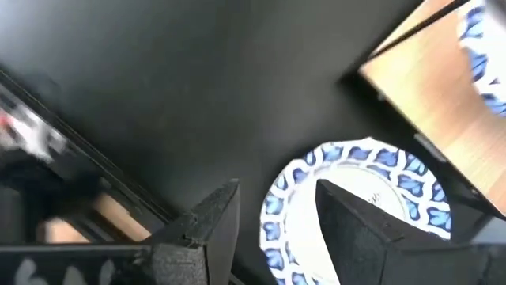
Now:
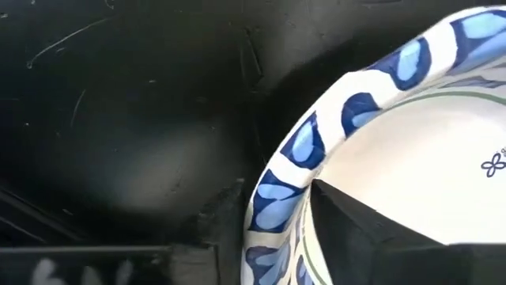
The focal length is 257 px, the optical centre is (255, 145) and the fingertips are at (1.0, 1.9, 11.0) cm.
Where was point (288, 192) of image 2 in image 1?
[275, 199]
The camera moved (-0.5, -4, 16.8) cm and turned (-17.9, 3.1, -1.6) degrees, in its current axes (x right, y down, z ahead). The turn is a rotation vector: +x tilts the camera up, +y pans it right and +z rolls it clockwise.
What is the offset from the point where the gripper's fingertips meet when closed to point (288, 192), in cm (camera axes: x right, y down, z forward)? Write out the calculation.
Same point in image 1: (275, 199)
Lens distortion: small
Without the rotation = (275, 199) rotated by (17.9, -3.1, 1.6) degrees = (260, 118)
Shift in y = 118 - 192 = -74 px
Pixels from centre = 118 - 145 = -27 px
Depth = (focal length × move down - pixels from centre × move ahead) / shift = (257 × (-4) - (-27) × 16.8) / (-74) = (-1028 - (-453.6)) / (-74) = -574.4 / (-74) = 7.8 cm
Right of the camera = (x - centre x) × depth / focal length = (288 - 255) × 7.8 / 257 = 1.0 cm
Down from the camera = (y - centre y) × depth / focal length = (192 - 145) × 7.8 / 257 = 1.4 cm
From the fingertips = (right, down, depth) - fingertips = (1.0, 1.4, 7.8) - (1.0, 1.9, 11.0) = (0.0, -0.5, -3.2) cm
If I closed now, would that point be between the fingertips? maybe
